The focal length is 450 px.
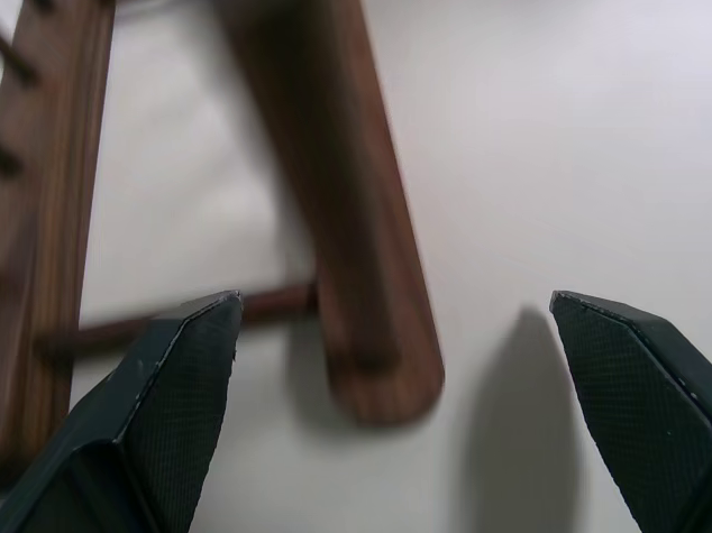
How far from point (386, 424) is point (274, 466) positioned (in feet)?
0.09

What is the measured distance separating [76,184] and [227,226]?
5.0 cm

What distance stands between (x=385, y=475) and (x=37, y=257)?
0.10 meters

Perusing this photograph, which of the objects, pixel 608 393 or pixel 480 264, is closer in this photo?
pixel 608 393

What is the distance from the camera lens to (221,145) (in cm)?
13.8

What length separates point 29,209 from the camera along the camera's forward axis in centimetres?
11.9

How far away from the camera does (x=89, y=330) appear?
114 millimetres

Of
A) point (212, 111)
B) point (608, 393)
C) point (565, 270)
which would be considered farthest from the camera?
point (212, 111)

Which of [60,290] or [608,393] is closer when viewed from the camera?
[608,393]

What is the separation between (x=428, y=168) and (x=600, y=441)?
7.8 centimetres

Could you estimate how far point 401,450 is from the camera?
3.73 inches

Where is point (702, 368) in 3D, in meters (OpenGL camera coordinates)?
(0.051, -0.015, -0.064)

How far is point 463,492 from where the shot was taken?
0.09 metres

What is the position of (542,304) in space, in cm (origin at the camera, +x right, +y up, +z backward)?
(4.5, -0.9, -10.6)

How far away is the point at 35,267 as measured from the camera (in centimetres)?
11.2

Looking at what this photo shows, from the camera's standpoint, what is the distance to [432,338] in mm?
101

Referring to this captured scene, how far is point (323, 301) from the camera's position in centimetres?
9.9

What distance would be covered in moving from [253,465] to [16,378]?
5.8 centimetres

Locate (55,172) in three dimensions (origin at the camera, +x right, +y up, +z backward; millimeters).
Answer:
(-88, 28, -127)

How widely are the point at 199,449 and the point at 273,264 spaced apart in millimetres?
52

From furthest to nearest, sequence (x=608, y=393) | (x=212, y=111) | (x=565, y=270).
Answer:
(x=212, y=111) > (x=565, y=270) > (x=608, y=393)

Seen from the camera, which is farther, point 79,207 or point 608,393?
point 79,207

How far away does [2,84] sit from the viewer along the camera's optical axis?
0.473 ft
